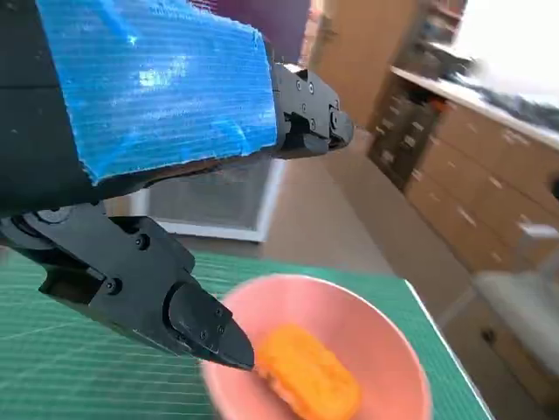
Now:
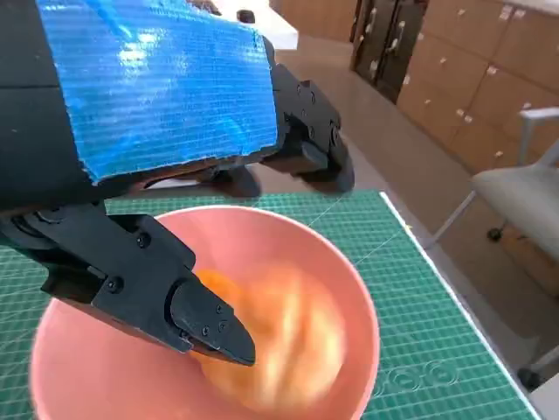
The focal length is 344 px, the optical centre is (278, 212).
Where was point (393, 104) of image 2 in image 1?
[403, 194]
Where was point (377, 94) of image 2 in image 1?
[389, 183]
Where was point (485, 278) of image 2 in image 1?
[477, 378]
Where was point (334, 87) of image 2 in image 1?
[349, 169]
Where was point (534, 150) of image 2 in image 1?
[530, 261]
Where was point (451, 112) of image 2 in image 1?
[456, 212]
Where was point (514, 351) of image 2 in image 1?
out of view
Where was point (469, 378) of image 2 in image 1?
out of view
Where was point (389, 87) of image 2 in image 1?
[399, 178]
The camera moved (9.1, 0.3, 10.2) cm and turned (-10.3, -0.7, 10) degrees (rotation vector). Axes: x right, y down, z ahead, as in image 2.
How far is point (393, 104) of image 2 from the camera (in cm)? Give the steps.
In image 1: (403, 194)
Lens distortion: small
With the camera's turn undone = (403, 194) rotated by (10.3, 0.7, -10) degrees = (401, 108)
Parallax in x = 401 - 393 = 8 px, too small to triangulate
Depth ≈ 281.7 cm
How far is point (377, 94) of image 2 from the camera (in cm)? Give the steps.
In image 1: (389, 183)
Lens distortion: small
With the camera's turn undone = (389, 183) rotated by (10.3, 0.7, -10) degrees = (385, 99)
Parallax in x = 385 - 377 = 8 px, too small to triangulate
Depth ≈ 295.8 cm
